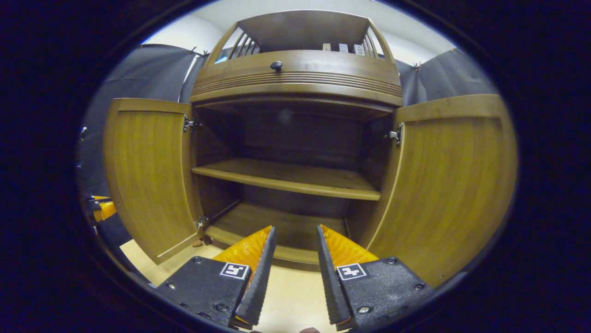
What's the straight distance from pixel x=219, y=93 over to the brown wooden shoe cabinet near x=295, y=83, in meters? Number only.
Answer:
0.194
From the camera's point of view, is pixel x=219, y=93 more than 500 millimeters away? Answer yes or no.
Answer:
No.
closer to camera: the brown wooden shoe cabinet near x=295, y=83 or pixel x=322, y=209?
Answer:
brown wooden shoe cabinet near x=295, y=83
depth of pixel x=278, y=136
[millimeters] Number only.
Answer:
613
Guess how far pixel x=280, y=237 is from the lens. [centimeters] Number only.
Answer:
51.0
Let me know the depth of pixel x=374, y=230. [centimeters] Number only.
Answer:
29.4
